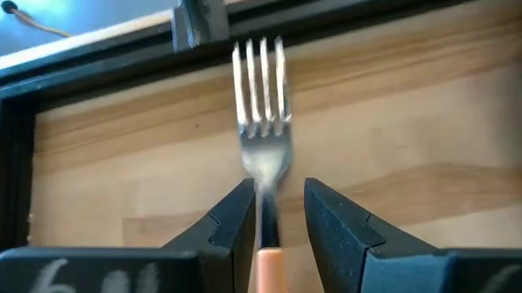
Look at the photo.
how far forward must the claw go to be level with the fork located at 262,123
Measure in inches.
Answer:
1.2
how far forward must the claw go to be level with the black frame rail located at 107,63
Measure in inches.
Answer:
1.9
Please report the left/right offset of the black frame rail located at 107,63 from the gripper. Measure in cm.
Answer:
8.6 to the left
